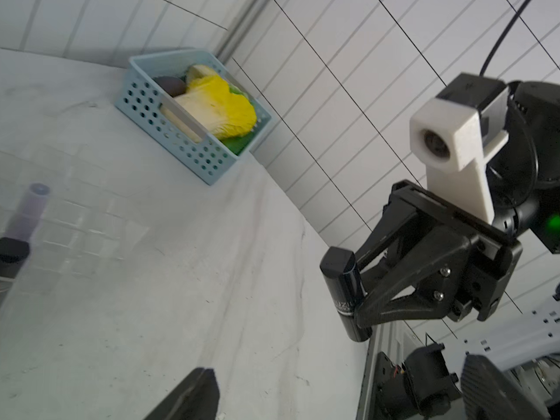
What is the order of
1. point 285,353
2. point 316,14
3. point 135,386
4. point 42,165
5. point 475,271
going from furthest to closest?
1. point 316,14
2. point 285,353
3. point 42,165
4. point 135,386
5. point 475,271

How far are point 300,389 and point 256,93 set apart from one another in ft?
2.126

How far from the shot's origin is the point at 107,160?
0.440m

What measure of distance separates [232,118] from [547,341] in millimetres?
631

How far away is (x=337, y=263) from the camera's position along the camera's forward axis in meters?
0.153

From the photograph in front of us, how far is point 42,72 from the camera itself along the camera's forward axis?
45.7cm

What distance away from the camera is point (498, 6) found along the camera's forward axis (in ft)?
1.746

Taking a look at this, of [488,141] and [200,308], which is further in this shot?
[200,308]

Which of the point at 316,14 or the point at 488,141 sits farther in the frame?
the point at 316,14

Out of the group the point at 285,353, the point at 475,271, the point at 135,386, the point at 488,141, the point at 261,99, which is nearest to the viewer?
the point at 488,141

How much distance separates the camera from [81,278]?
32.9 centimetres

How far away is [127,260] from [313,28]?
611 mm

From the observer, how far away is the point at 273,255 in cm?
56.1

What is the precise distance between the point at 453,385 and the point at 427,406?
0.054m

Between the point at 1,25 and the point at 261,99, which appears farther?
the point at 261,99

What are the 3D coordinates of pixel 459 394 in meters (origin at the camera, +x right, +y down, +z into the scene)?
(0.285, 0.275, 0.428)

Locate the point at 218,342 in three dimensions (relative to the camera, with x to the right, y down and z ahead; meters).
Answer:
(-0.074, 0.156, 0.384)

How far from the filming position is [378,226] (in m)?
0.193

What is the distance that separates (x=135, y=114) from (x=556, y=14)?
0.790 metres

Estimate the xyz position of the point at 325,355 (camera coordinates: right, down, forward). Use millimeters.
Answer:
(82, 234, 497)

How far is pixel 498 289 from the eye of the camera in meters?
0.159

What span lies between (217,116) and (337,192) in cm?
35.2

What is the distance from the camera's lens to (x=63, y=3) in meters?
0.467
